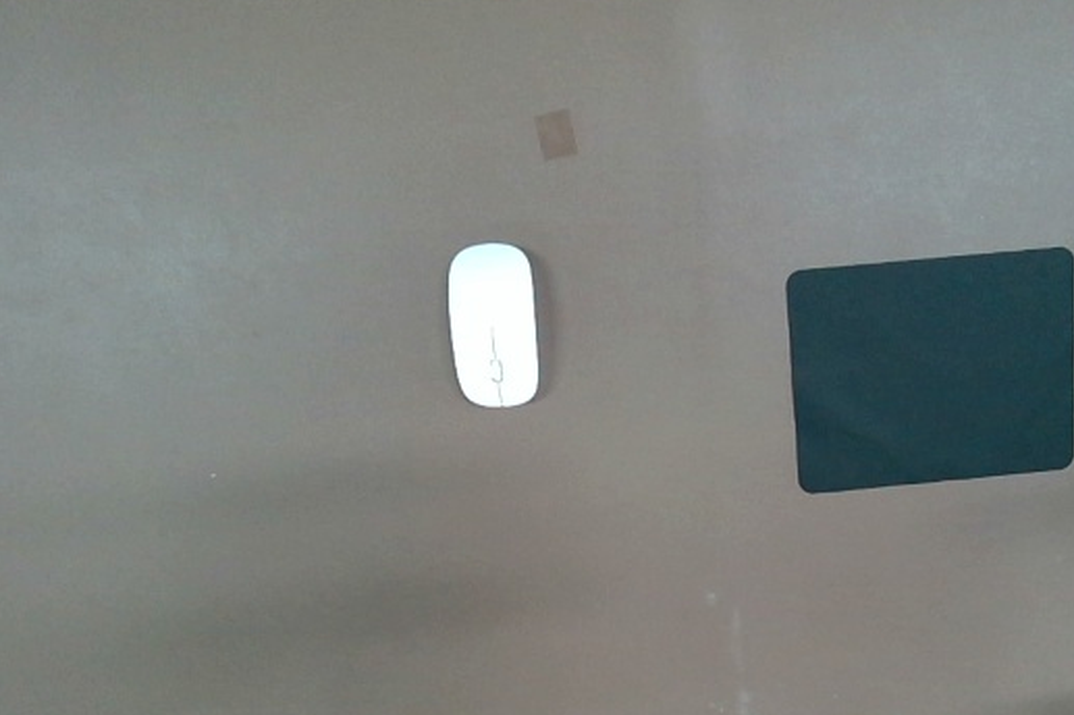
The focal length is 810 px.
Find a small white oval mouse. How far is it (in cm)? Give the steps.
Location: (493, 310)
Opposite edges: (488, 243), (498, 405)
Span in pixels = √((498 − 488)² + (405 − 243)²) = 162 px
Actual span ≈ 11.3 cm
Distance from the camera = focal length × actual span ÷ span in pixels = 810 × 11.3 ÷ 162 = 56.5 cm
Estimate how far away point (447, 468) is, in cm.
58.8
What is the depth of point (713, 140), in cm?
54.9
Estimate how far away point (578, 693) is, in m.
0.624
